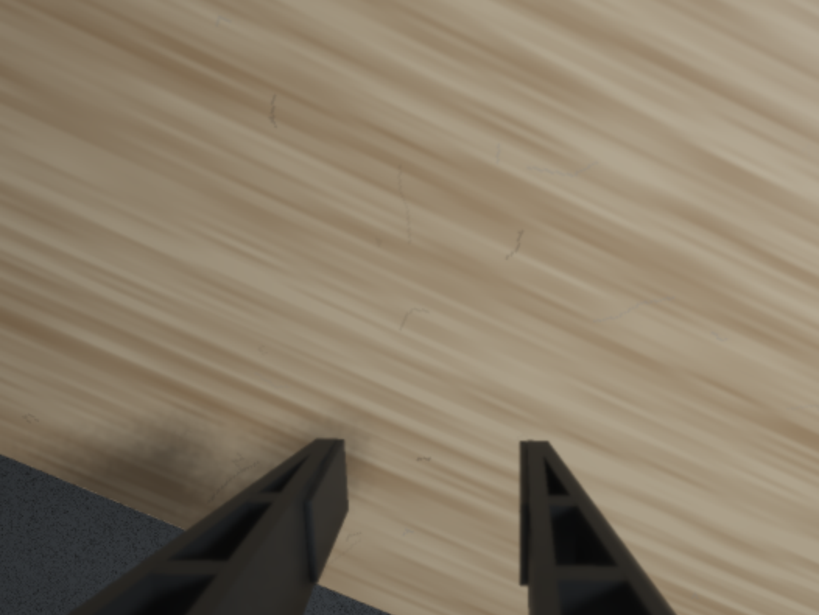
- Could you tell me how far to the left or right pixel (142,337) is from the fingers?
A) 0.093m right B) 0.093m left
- B) 0.093m left
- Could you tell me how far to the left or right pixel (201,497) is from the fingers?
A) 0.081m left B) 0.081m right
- A) 0.081m left
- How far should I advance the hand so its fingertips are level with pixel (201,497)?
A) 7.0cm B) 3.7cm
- A) 7.0cm
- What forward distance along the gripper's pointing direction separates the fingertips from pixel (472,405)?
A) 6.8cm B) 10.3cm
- A) 6.8cm
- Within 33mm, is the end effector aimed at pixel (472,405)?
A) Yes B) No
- A) Yes
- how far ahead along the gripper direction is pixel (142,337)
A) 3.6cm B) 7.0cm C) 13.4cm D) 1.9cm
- B) 7.0cm
